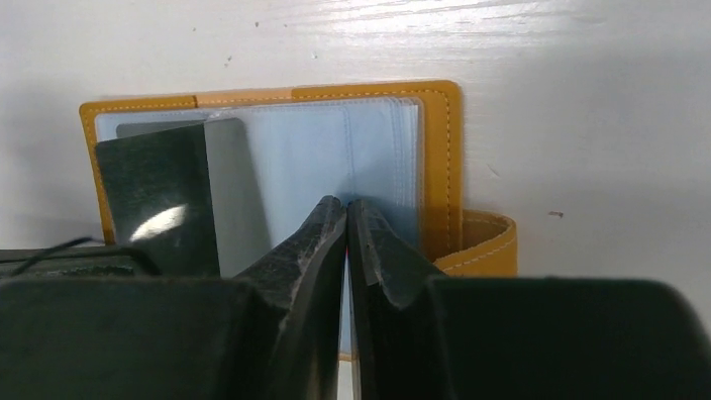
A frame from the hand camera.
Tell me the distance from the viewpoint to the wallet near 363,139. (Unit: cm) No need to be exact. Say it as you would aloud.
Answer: Fourteen centimetres.
